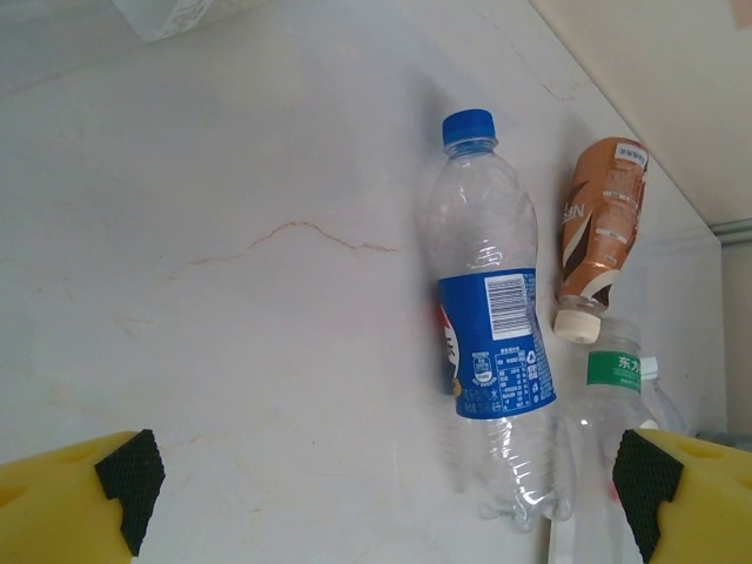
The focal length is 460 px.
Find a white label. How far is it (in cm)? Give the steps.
Location: (505, 290)
Edges: (503, 275), (512, 338)
Apparent span = √((512 − 503)² + (338 − 275)²) = 64 px
Real span ≈ 3.3 cm
Depth = focal length × real span ÷ apparent span = 460 × 3.3 ÷ 64 = 23.7 cm
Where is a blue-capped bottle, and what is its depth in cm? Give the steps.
Location: (478, 223)
Edges: (467, 111), (512, 527)
Apparent span = √((512 − 467)² + (527 − 111)²) = 418 px
Real span ≈ 22.7 cm
Depth = focal length × real span ÷ apparent span = 460 × 22.7 ÷ 418 = 25.0 cm
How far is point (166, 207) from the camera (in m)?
0.185
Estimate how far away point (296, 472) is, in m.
0.208
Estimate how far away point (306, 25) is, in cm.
24.2
